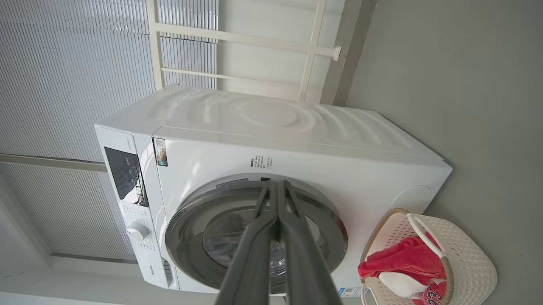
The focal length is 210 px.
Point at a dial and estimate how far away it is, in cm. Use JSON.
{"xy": [137, 231], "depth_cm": 58.8}
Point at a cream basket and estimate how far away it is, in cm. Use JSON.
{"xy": [466, 258], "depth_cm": 38.7}
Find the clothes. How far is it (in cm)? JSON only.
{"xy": [403, 262], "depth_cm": 47.8}
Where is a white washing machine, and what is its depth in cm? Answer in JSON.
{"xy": [297, 139], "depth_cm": 52.6}
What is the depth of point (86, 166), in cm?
173.7
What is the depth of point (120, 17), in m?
1.232
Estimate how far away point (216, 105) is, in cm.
68.1
